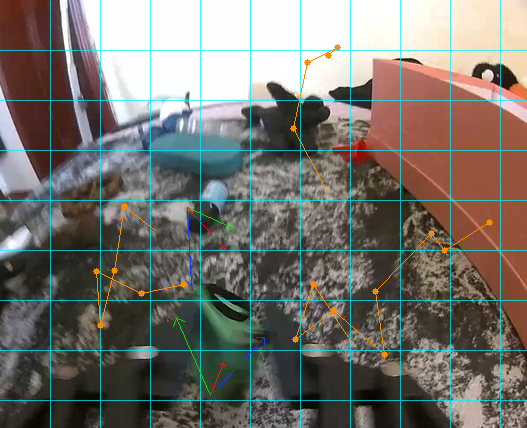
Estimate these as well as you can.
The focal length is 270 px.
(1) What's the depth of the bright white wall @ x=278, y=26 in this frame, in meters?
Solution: Roughly 0.584 metres.
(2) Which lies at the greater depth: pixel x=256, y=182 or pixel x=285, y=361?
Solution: Pixel x=256, y=182 is further away.
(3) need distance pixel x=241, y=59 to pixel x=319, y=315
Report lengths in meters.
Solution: Close to 0.714 metres.
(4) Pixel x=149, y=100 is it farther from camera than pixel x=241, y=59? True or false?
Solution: true
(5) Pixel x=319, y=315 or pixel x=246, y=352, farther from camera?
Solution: I think pixel x=319, y=315.
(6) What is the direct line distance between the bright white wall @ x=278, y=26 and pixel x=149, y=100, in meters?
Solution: Around 0.502 metres.
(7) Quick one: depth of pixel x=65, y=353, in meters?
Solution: Roughly 0.141 metres from the viewpoint.
